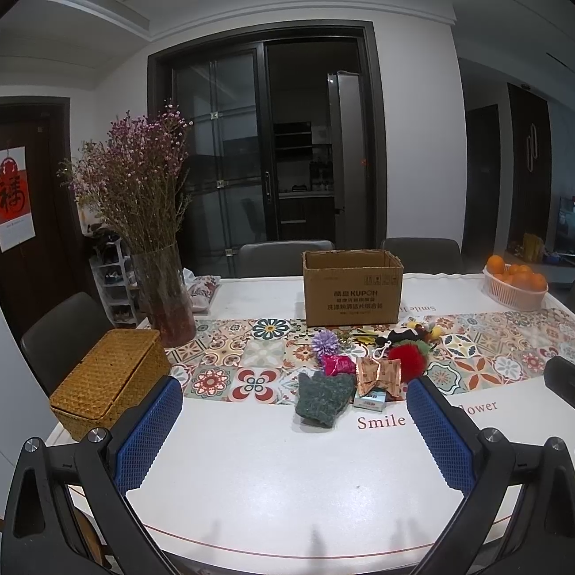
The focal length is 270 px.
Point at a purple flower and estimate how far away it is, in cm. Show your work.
Location: (326, 343)
Edge pixels: (312, 350), (337, 337)
Size in the image = √((337 - 312)² + (350 - 337)²) = 28 px
Real size ≈ 5.7 cm
Depth = focal length · real size / size in the image = 270 · 5.7 / 28 = 55.0 cm
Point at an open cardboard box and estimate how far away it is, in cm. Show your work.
Location: (353, 287)
Edge pixels: (303, 290), (402, 286)
Size in the image = √((402 - 303)² + (290 - 286)²) = 99 px
Real size ≈ 23.1 cm
Depth = focal length · real size / size in the image = 270 · 23.1 / 99 = 63.0 cm
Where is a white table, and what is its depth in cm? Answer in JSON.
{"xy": [280, 487], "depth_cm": 31.1}
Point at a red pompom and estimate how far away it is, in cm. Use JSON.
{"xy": [408, 359], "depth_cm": 46.0}
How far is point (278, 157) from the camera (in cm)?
352.1
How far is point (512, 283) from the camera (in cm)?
65.6
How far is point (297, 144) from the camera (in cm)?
329.0
